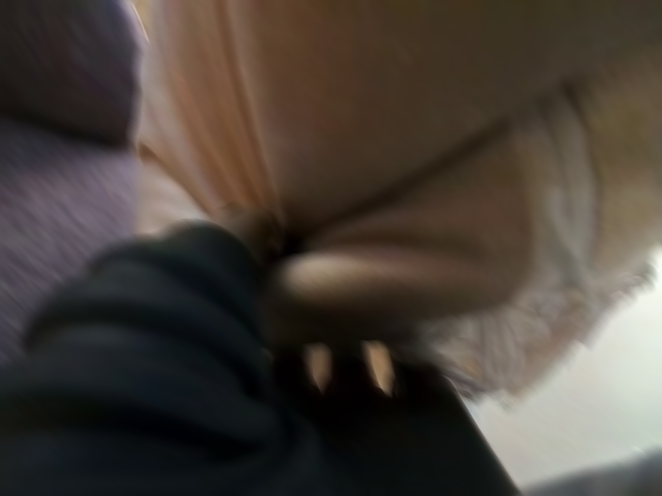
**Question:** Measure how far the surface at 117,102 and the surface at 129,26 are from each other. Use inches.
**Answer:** 3.6 in

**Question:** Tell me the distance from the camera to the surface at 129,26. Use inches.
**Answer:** 13.6 in

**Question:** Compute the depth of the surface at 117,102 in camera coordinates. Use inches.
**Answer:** 15.7 in

